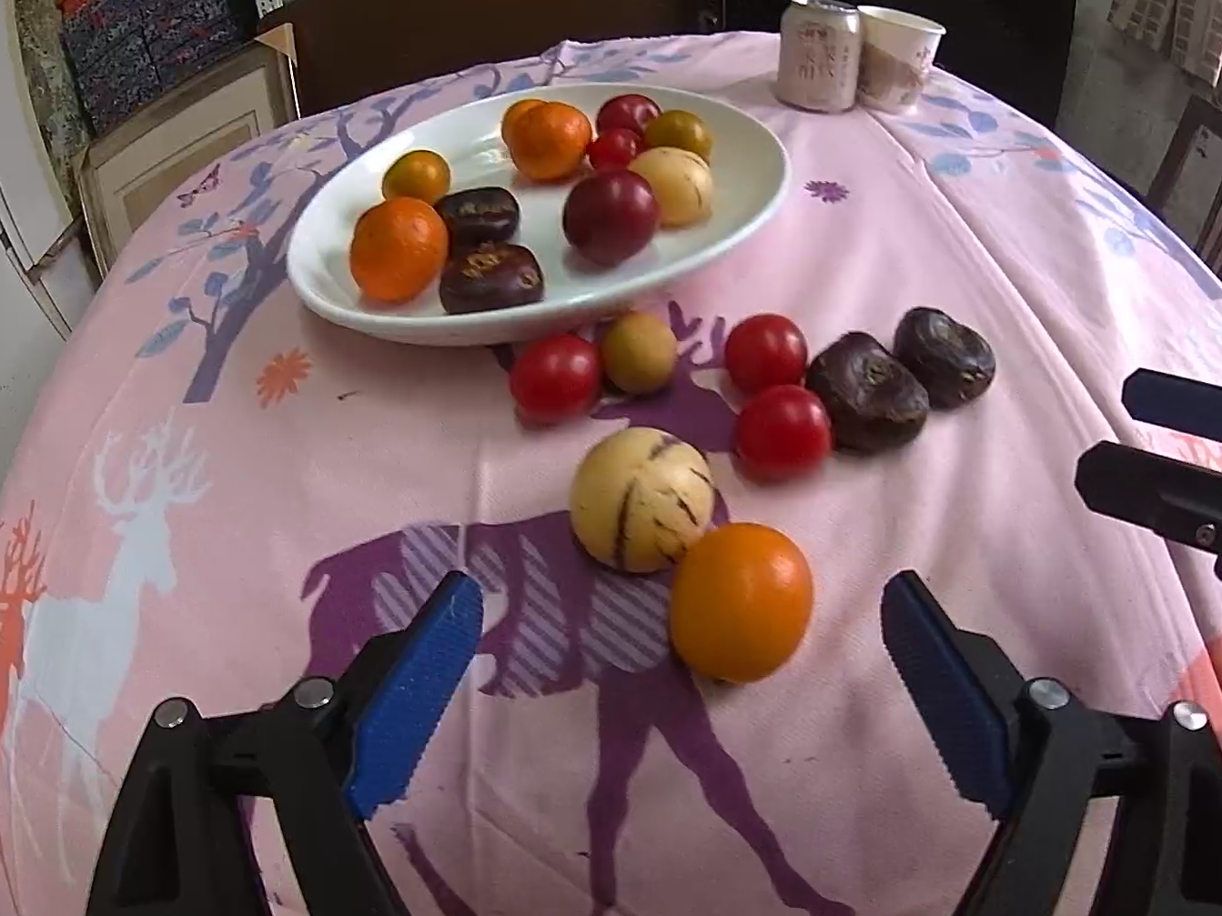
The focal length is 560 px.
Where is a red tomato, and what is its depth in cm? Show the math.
Location: (781, 433)
Opposite edges: (734, 448), (828, 416)
Apparent size = sqrt((828 - 734)^2 + (448 - 416)^2) = 99 px
True size: about 3.0 cm
Distance from the camera = focal length * true size / apparent size = 560 * 3.0 / 99 = 17.0 cm
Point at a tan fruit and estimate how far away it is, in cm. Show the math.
Location: (640, 490)
Opposite edges: (604, 562), (678, 439)
Apparent size = sqrt((678 - 604)^2 + (562 - 439)^2) = 144 px
True size: about 3.9 cm
Distance from the camera = focal length * true size / apparent size = 560 * 3.9 / 144 = 15.2 cm
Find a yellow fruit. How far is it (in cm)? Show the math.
Location: (640, 347)
Opposite edges: (636, 311), (641, 394)
Apparent size = sqrt((641 - 636)^2 + (394 - 311)^2) = 83 px
True size: about 2.8 cm
Distance from the camera = focal length * true size / apparent size = 560 * 2.8 / 83 = 18.9 cm
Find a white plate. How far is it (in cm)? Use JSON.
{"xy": [751, 162], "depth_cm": 26.8}
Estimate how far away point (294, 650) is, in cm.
13.8
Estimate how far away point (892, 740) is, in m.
0.127
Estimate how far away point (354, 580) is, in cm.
15.4
